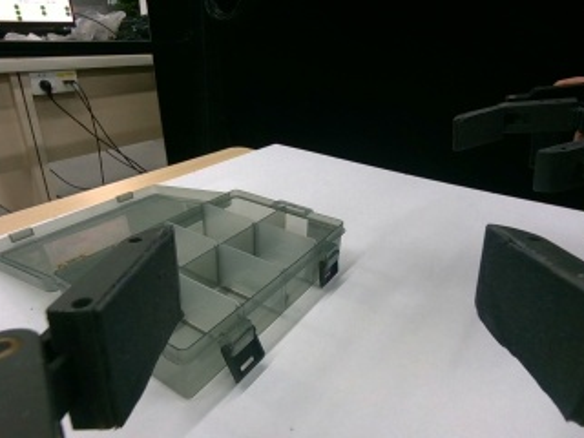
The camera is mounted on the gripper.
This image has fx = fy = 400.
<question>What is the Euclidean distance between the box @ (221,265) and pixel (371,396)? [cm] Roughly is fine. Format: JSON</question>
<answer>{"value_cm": 15}</answer>
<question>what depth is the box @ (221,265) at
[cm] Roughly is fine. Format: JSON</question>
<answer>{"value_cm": 32}</answer>
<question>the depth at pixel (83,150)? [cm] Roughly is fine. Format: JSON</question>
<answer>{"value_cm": 167}</answer>
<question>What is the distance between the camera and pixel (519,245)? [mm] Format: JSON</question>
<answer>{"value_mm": 75}</answer>
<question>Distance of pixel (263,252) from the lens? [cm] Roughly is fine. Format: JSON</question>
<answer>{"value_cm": 35}</answer>
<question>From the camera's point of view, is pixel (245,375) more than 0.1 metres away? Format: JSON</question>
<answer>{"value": true}</answer>
